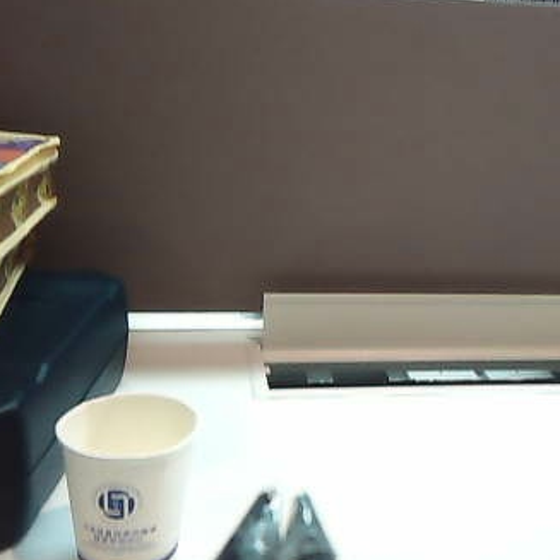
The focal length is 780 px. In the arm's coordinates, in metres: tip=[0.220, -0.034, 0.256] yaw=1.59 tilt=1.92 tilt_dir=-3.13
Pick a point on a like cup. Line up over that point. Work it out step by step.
Like cup: pixel (124, 488)
Where the gripper would land: below the picture
Gap right in the picture ~ -0.106 m
Gap up in the picture ~ 0.283 m
Picture right, in the arm's axes = (cos(yaw), sin(yaw)) = (cos(1.59), sin(1.59)) = (-0.019, 1.000)
Picture up, in the arm's axes = (-sin(yaw), cos(yaw)) = (-1.000, -0.019)
Move = gap right * picture right + gap up * picture up = -0.106 * (-0.019, 1.000) + 0.283 * (-1.000, -0.019) = (-0.281, -0.111) m
Goal = tip + move = (0.220, -0.034) + (-0.281, -0.111) = (-0.061, -0.145) m
Distance to move = sqrt((-0.281)**2 + (-0.111)**2) = 0.302 m
Lined up before moving (within 0.02 m)? 0.302 >= 0.02, so no
